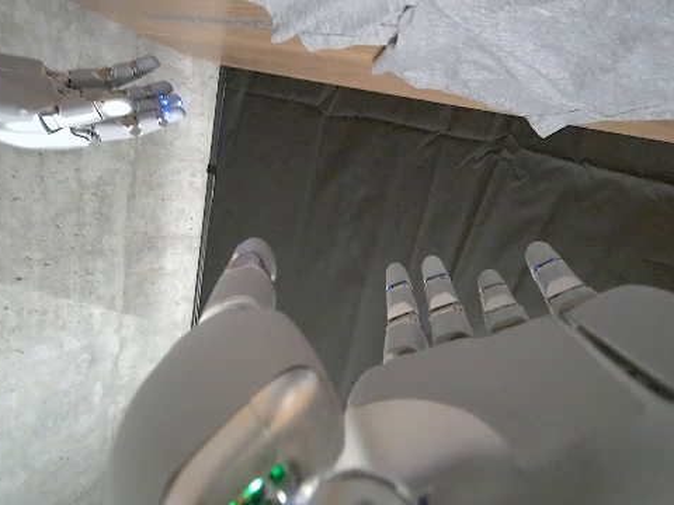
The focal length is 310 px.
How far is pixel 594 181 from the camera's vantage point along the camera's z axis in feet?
1.545

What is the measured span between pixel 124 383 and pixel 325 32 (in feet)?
3.904

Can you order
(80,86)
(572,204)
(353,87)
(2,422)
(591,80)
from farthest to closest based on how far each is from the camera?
1. (2,422)
2. (353,87)
3. (572,204)
4. (80,86)
5. (591,80)

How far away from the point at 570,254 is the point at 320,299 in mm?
526

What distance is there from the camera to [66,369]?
3.060 ft

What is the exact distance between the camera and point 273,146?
0.841 meters

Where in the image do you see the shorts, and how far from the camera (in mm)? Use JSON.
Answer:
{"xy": [545, 56], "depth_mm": 274}

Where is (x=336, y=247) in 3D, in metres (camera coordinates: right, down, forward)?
(0.001, -0.009, 0.741)

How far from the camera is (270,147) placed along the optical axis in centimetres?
84.6

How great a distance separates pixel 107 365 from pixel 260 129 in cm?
82.8

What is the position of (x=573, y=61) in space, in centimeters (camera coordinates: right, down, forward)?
(20.8, -15.5, 26.4)

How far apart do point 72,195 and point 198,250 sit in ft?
1.227

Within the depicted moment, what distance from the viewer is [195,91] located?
0.965 m

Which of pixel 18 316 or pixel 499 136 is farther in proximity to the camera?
pixel 18 316

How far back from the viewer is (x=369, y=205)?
0.689m

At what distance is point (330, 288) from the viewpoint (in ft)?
2.478

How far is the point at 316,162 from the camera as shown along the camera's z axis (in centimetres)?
76.5

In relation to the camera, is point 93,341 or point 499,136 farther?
point 93,341
